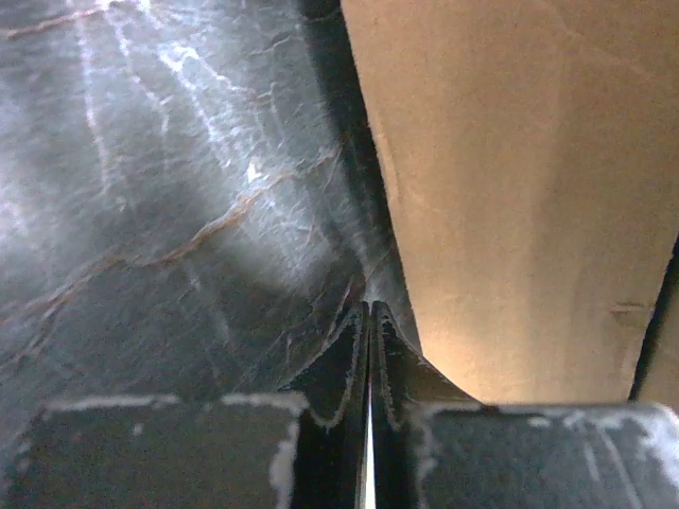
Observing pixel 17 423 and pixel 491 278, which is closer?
pixel 17 423

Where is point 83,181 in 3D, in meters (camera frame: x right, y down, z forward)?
(-0.039, -0.011, 0.073)

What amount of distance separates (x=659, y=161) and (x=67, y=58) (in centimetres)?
9.8

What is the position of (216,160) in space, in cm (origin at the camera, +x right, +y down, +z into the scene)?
(-2.4, -1.9, 9.3)

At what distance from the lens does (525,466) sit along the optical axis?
3.0 cm

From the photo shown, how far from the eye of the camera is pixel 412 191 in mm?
113

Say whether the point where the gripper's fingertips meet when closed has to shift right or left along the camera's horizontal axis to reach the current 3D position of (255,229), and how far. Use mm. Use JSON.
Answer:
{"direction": "left", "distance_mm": 29}

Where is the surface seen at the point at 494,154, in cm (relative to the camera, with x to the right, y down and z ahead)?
(3.3, -2.1, 9.5)

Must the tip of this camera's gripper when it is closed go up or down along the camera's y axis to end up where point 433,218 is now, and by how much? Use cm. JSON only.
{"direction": "up", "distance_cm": 2.8}

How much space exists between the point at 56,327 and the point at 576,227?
0.325 feet

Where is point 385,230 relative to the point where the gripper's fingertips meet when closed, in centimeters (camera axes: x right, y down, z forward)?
(0.6, -2.7, 1.1)

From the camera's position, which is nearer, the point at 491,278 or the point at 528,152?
the point at 528,152

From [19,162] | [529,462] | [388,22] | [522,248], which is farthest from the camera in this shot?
[522,248]

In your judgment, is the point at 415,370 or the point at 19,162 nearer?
the point at 19,162

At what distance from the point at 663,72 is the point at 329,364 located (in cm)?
7.9

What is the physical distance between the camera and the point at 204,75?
8.7 centimetres

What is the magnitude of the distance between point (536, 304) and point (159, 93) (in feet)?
0.325

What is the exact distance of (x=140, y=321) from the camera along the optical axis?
0.085 metres

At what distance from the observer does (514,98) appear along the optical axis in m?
0.085

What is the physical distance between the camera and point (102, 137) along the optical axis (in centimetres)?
7.4

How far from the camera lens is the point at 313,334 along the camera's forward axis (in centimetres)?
13.3

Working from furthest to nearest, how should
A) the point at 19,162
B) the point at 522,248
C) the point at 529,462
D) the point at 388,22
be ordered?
the point at 522,248 → the point at 388,22 → the point at 19,162 → the point at 529,462

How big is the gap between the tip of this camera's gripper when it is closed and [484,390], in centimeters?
5.0

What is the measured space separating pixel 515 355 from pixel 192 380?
0.302 ft

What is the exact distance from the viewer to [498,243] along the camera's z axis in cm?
11.1

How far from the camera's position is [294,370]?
128mm
